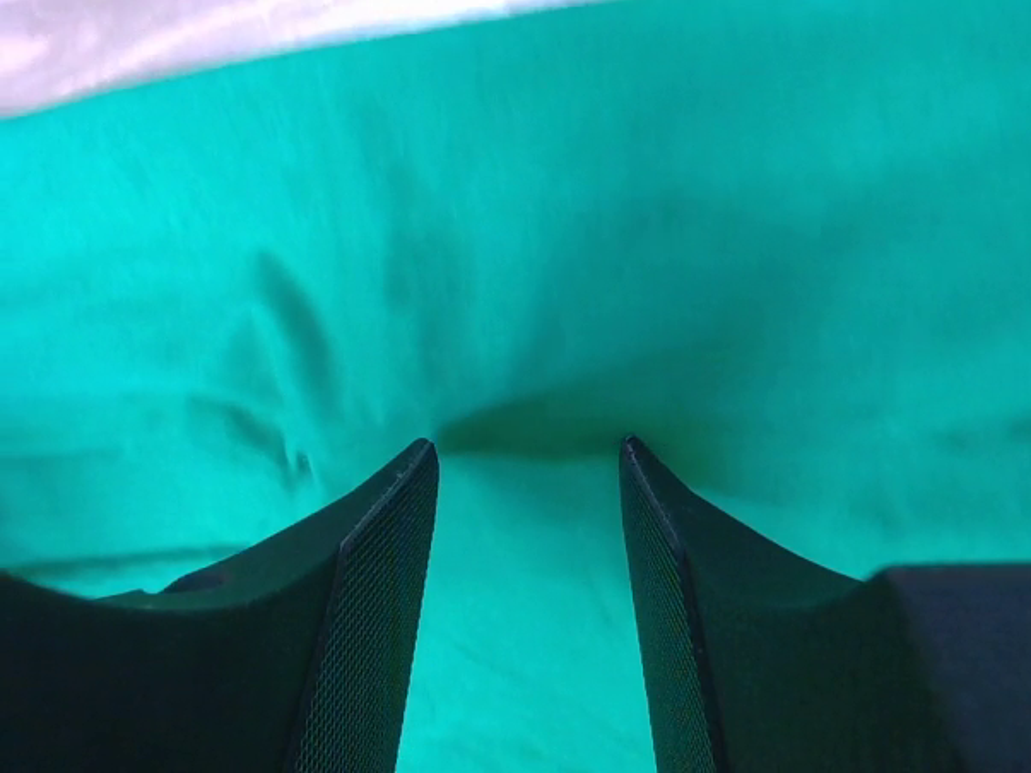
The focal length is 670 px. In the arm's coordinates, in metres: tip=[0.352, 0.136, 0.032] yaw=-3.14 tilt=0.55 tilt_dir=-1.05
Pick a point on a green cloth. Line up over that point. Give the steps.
Green cloth: pixel (758, 224)
Where the gripper would land: (546, 421)
Offset right in the picture ≈ 0.044 m
Offset up in the picture ≈ 0.051 m
Picture right, in the arm's axes = (cos(yaw), sin(yaw)) = (cos(-3.14), sin(-3.14)) = (-1.000, -0.002)
Picture up, in the arm's axes = (-sin(yaw), cos(yaw)) = (0.002, -1.000)
Move = offset right * picture right + offset up * picture up = 0.044 * (-1.000, -0.002) + 0.051 * (0.002, -1.000) = (-0.044, -0.051) m
Goal = tip + move = (0.352, 0.136) + (-0.044, -0.051) = (0.308, 0.085) m
Length of the move = sqrt((-0.044)^2 + (-0.051)^2) = 0.067 m
Lined up before the move (within 0.02 m)? 0.067 >= 0.02, so no
